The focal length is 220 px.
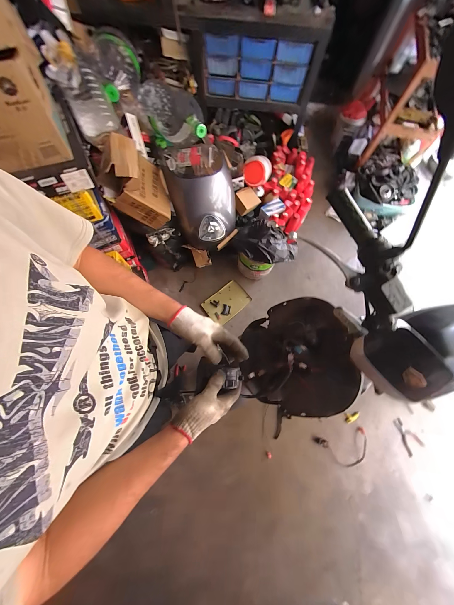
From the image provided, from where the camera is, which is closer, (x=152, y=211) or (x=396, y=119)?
(x=152, y=211)

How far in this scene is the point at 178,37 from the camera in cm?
125.3

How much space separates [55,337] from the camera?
0.679 feet

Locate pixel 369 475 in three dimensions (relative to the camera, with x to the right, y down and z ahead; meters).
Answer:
(0.873, 1.065, 1.334)

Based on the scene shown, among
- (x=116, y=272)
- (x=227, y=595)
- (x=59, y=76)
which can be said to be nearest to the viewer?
(x=116, y=272)

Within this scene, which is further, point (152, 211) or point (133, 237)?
point (133, 237)

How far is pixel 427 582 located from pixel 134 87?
3.347 meters

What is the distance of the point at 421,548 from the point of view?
1.202 meters

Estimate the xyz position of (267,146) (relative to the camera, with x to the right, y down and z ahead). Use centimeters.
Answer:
(36.7, -141.7, 197.8)

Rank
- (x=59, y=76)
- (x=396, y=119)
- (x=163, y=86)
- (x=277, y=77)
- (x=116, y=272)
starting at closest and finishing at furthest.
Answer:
(x=116, y=272) → (x=59, y=76) → (x=163, y=86) → (x=277, y=77) → (x=396, y=119)

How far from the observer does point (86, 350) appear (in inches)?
9.50

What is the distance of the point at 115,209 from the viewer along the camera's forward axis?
1200 millimetres

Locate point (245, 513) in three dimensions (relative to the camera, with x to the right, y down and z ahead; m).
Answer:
(0.107, 1.232, 1.270)

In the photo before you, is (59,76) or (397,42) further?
(397,42)

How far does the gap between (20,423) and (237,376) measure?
1.095 ft

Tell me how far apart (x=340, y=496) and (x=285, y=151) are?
8.053 feet

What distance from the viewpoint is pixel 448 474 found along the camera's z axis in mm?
1410

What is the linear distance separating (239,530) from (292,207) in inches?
81.55

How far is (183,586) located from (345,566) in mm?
879

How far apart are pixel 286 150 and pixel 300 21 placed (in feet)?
2.330

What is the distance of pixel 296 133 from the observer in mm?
1682

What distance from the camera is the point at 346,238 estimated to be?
1772 millimetres

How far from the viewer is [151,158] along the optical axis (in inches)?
53.60
